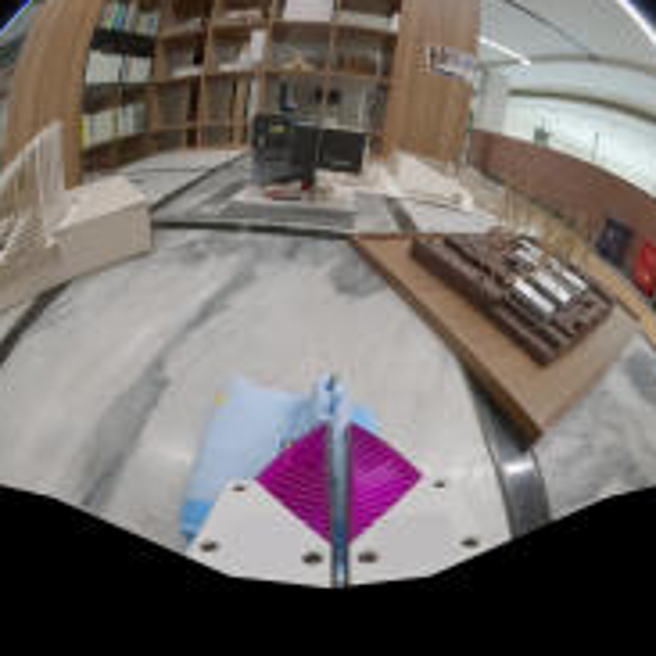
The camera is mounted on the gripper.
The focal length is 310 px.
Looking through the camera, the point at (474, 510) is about 19 centimetres away.
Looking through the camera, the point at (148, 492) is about 17 centimetres away.
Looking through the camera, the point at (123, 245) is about 40 centimetres away.
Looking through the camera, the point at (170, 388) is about 25 centimetres away.
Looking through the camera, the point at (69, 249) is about 34 centimetres away.
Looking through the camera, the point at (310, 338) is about 33 centimetres away.
